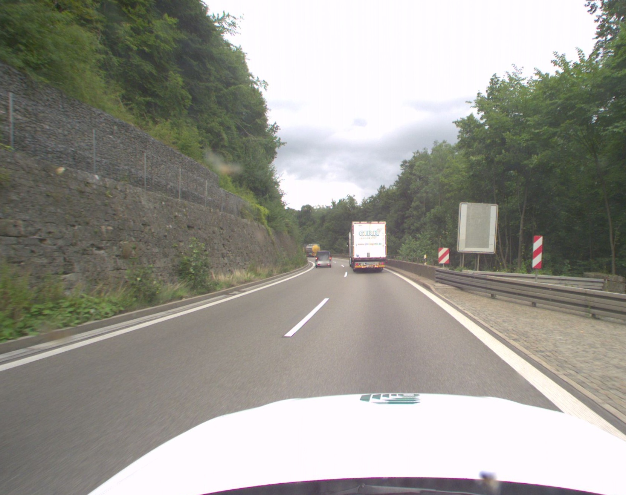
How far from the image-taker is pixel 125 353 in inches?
266

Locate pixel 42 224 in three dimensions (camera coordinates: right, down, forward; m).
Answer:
(-6.04, -0.52, 9.87)

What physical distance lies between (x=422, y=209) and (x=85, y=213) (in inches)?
2084

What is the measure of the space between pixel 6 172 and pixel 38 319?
332cm

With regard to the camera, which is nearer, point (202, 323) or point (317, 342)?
point (317, 342)

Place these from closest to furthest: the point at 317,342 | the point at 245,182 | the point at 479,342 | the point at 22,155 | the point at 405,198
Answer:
the point at 479,342 → the point at 317,342 → the point at 22,155 → the point at 245,182 → the point at 405,198

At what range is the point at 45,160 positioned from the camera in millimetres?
11423

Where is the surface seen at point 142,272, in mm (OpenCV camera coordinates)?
(-4650, 698, 11547)

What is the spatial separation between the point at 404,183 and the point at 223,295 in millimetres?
54847

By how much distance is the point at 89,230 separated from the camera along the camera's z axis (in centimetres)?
1121

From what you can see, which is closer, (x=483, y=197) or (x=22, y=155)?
(x=22, y=155)

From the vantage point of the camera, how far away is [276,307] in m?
11.7

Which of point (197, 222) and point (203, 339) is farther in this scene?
point (197, 222)

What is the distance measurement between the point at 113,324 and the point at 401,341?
6835 millimetres

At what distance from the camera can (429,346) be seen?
5.80 metres

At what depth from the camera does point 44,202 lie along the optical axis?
10.1 meters

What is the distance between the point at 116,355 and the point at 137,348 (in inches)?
16.4

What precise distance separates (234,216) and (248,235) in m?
1.56

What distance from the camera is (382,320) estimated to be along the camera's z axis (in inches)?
324

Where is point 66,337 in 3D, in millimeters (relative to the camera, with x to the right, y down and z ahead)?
(-4643, 1749, 8179)

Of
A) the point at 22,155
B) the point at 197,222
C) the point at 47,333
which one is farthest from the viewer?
the point at 197,222

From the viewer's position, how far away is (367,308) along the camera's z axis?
407 inches

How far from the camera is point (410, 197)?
65.1 metres
